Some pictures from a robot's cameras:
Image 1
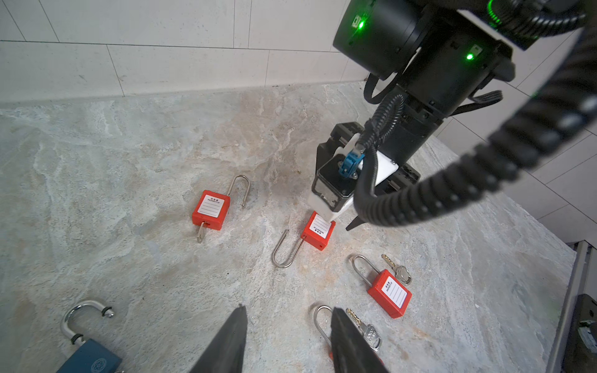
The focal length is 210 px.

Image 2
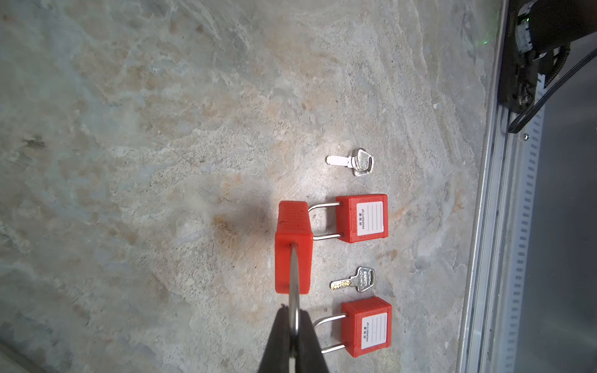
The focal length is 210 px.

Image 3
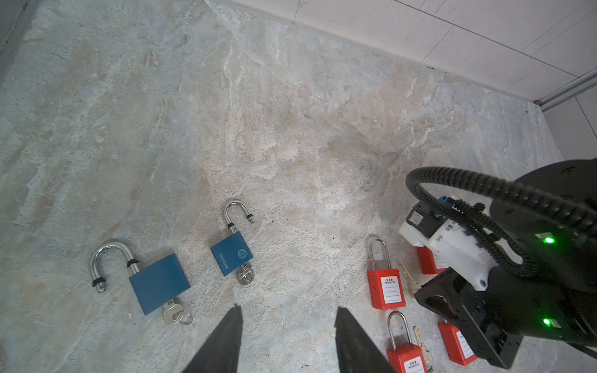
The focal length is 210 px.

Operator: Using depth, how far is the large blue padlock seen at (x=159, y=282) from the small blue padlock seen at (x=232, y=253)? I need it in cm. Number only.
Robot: 7.4
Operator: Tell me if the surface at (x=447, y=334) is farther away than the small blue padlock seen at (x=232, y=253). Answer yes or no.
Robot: yes
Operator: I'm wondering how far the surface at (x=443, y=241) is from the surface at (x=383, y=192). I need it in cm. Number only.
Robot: 13.9
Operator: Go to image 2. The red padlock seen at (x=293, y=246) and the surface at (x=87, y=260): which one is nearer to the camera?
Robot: red padlock seen at (x=293, y=246)
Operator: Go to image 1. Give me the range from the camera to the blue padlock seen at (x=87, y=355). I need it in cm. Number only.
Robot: 18.2
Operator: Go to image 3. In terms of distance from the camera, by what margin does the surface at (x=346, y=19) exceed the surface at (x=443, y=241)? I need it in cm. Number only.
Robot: 21.4
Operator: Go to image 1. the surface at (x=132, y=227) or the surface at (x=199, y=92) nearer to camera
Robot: surface at (x=132, y=227)
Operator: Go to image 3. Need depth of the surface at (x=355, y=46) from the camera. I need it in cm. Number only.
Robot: 44.1
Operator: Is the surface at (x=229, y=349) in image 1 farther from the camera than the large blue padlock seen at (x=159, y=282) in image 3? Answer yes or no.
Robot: no
